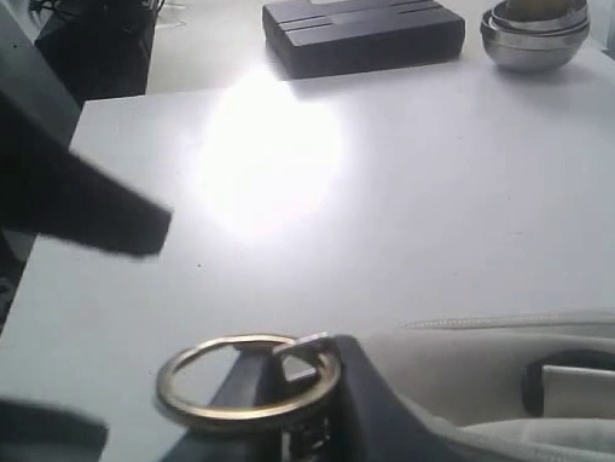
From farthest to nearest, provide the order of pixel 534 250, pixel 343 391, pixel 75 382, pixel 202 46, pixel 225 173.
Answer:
pixel 202 46 > pixel 225 173 > pixel 534 250 > pixel 75 382 > pixel 343 391

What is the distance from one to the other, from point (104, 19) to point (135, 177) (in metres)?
0.589

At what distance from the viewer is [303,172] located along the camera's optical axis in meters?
0.666

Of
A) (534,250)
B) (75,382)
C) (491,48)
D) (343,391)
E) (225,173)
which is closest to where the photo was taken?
(343,391)

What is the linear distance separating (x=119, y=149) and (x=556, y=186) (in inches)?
19.72

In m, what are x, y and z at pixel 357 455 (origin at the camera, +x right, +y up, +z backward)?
(0.006, -0.029, -0.078)

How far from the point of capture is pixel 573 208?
58.9cm

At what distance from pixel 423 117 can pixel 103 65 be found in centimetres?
73.2

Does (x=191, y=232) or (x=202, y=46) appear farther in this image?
(x=202, y=46)

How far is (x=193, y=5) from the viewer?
3.904 feet

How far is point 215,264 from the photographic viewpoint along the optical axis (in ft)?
1.788

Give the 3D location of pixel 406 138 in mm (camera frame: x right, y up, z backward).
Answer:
(118, 111, -715)

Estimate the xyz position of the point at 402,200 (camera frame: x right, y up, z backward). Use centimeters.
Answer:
(9.8, 3.2, -61.4)

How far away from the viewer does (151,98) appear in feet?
2.770

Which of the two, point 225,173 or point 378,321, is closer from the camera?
point 378,321

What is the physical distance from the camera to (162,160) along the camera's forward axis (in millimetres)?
704

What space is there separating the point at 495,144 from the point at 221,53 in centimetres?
49.2

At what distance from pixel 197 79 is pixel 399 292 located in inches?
21.11

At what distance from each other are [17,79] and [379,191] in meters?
0.973

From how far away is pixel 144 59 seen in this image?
1.013m

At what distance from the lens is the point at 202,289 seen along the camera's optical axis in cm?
51.7

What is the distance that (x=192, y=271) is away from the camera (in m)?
0.537
